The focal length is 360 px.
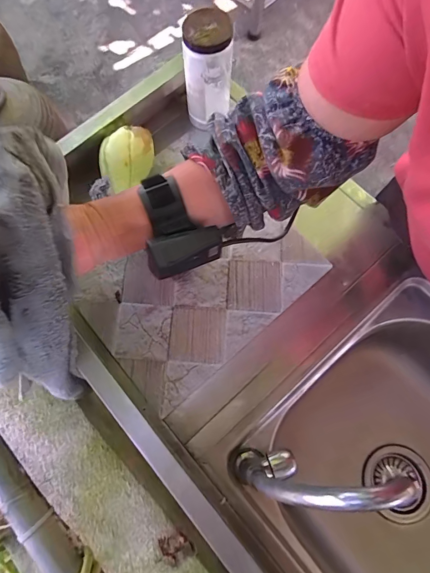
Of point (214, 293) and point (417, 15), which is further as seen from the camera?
point (214, 293)

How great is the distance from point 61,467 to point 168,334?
0.750ft

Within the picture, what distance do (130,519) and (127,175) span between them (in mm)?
443

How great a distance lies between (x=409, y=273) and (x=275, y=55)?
131.6 cm

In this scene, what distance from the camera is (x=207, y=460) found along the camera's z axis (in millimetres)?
446

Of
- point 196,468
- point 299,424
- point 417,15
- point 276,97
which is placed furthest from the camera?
point 299,424

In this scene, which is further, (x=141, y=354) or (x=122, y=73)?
(x=122, y=73)

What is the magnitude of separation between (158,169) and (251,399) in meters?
0.349

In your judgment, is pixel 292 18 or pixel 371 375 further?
pixel 292 18

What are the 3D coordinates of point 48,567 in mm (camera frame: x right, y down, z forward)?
(-130, 219, 286)

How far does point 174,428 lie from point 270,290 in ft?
0.692

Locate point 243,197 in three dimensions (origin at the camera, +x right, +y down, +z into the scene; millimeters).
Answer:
(25, -81, 328)

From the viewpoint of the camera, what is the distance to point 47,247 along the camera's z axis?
260mm

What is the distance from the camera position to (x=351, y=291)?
0.504 metres

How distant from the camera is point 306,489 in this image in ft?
1.017

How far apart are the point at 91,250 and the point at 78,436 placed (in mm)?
298

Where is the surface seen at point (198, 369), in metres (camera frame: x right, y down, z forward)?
(-0.022, 0.104, 0.461)

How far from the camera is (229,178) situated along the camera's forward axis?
0.320m

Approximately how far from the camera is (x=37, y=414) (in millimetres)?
497

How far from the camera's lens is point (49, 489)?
0.475 m

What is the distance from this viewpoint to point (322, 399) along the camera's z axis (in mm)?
645

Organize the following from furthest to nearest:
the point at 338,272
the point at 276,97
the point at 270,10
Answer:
the point at 270,10 → the point at 338,272 → the point at 276,97

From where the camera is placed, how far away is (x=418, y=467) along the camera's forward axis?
1.991 ft
